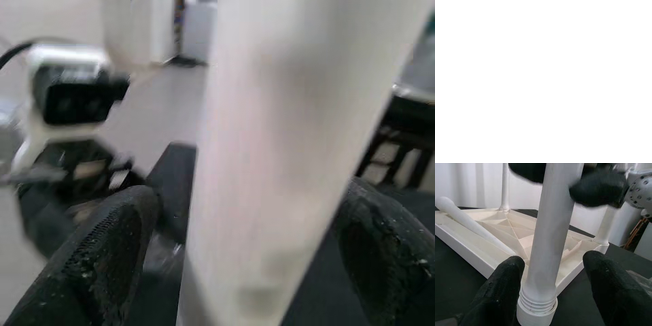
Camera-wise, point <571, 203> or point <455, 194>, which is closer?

point <571, 203>

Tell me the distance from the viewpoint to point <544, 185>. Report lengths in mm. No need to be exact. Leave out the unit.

110

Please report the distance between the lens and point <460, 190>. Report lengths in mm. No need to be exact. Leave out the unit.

603

